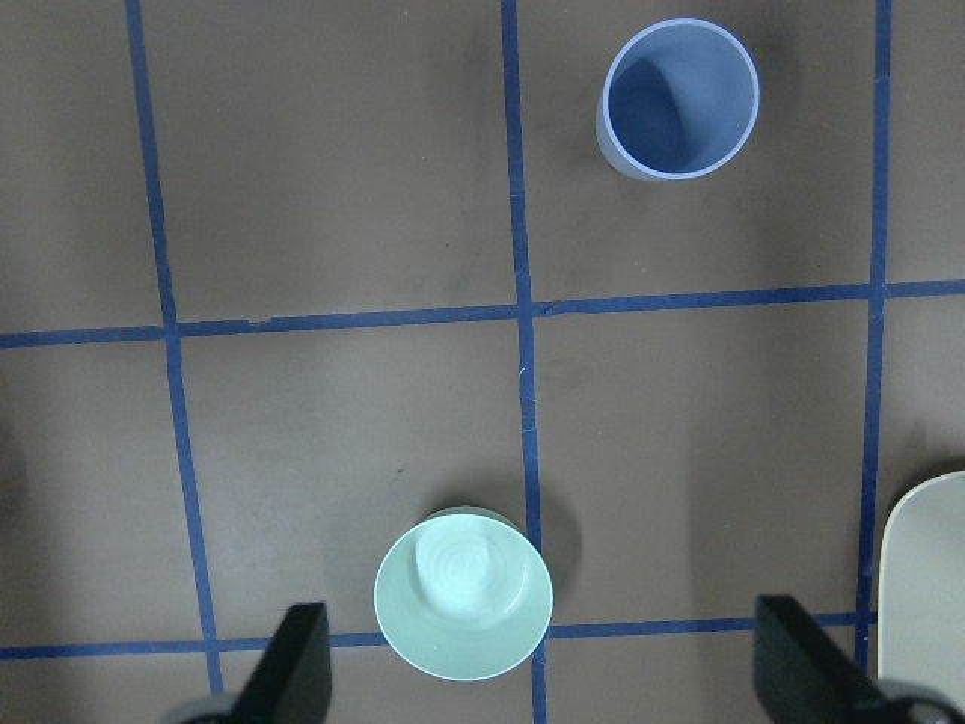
In the approach direction, what's the distance between the fingertips and the cup at 463,587? Measure in meters. Tell me briefly.

The cup at 463,587: 0.336 m.

Quick one: lateral offset from the jaws to the cup at 463,587? Measure in meters. Tell me briefly.

About 0.031 m left.

